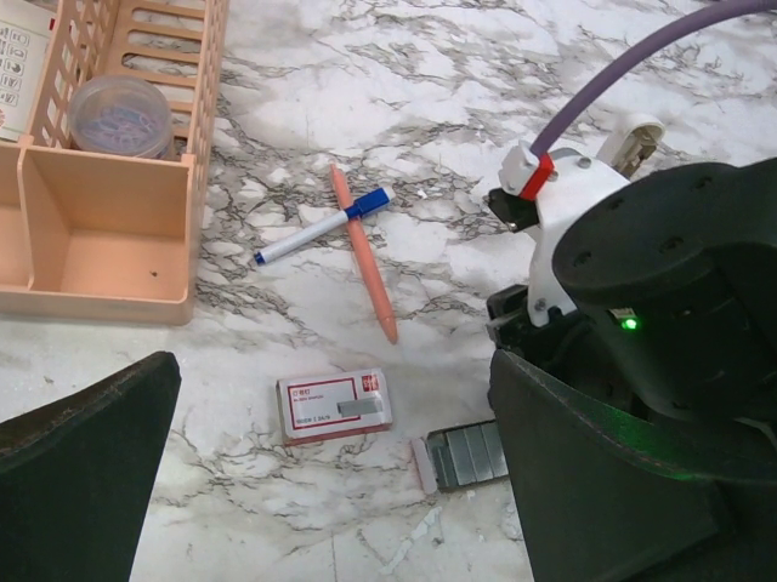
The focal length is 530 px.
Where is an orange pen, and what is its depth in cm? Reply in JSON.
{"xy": [363, 254], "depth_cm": 37.4}
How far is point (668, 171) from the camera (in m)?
0.166
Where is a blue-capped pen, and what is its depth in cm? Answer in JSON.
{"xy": [318, 230], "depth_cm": 37.0}
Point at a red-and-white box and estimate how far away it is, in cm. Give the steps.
Position in the image: (334, 404)
Edges: (279, 412), (390, 399)
Apparent size = √((390 - 279)² + (412 - 399)²) = 112 px
Real size ≈ 7.0 cm
Distance from the camera = focal length × real size / apparent size = 530 × 7.0 / 112 = 33.1 cm
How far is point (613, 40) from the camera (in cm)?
53.8
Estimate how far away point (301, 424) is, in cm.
31.6
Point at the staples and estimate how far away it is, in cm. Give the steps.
Position in the image: (469, 454)
Edges: (453, 426), (467, 487)
Apparent size = √((467 - 453)² + (487 - 426)²) = 63 px
Real size ≈ 3.8 cm
Distance from the camera = focal length × real size / apparent size = 530 × 3.8 / 63 = 32.0 cm
